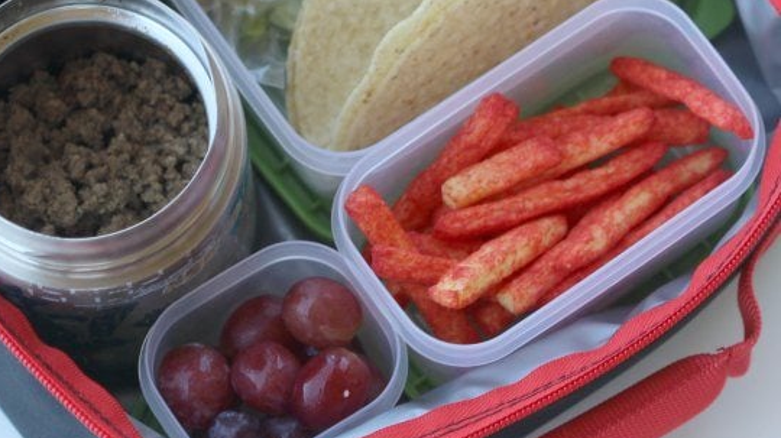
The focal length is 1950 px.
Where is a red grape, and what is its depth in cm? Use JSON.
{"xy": [194, 383], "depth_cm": 54.1}
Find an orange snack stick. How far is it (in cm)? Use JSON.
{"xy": [550, 195], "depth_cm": 56.5}
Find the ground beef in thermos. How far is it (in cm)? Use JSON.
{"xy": [87, 145], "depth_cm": 54.0}
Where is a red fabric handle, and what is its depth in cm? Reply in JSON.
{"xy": [593, 437], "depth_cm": 52.6}
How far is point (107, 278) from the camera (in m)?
0.511
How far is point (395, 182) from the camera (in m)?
0.594
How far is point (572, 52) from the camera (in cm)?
60.2
